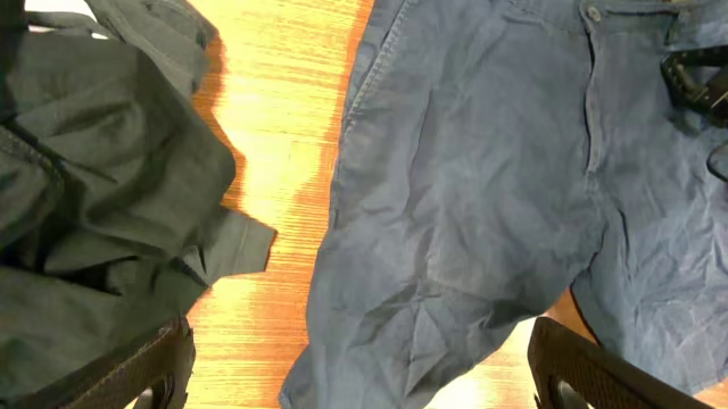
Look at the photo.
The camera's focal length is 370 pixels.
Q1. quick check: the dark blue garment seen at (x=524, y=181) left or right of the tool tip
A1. right

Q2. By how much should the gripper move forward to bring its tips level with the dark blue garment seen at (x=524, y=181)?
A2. approximately 250 millimetres

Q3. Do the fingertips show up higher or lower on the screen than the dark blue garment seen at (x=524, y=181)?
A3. lower

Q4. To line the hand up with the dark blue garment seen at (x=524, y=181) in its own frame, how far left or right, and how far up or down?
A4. right: 150 millimetres, down: 60 millimetres

